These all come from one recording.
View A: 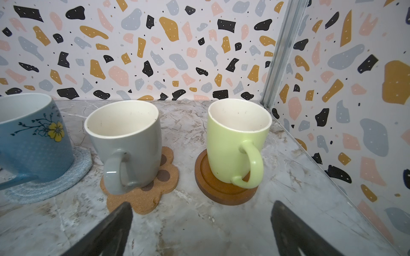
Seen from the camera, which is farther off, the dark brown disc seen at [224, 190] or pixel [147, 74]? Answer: Pixel [147, 74]
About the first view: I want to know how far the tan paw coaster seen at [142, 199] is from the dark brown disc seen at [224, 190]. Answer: 11.9 centimetres
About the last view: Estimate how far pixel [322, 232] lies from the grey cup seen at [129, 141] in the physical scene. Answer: 26.1 centimetres
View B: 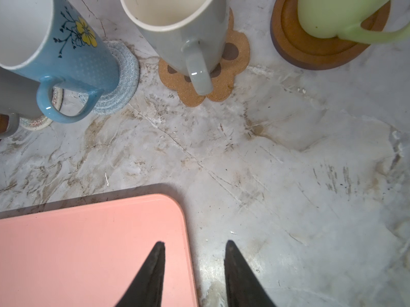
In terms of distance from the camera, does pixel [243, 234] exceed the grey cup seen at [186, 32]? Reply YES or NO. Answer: YES
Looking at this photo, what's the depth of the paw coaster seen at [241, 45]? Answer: 21.1 centimetres
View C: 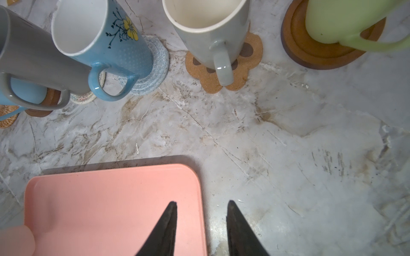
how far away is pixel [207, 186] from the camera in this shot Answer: 21.7 centimetres
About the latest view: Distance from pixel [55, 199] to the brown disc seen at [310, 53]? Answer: 50.6 centimetres
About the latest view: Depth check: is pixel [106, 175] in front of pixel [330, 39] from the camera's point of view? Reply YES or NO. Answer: NO
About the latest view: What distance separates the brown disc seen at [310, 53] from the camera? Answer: 18.7 centimetres
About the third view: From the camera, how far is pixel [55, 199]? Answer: 29.1 centimetres
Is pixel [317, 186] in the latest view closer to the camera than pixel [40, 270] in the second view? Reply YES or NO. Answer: YES
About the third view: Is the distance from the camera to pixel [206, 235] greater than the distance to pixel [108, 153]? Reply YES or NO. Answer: NO
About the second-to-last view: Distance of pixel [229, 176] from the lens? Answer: 21.2 centimetres
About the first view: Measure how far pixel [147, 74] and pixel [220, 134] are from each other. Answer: 38.5 centimetres
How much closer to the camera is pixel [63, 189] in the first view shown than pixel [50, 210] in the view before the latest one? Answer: 5.3 centimetres
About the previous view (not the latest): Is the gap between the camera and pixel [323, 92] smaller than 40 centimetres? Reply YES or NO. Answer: YES
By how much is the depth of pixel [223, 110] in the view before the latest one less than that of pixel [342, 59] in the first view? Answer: 7.5 centimetres
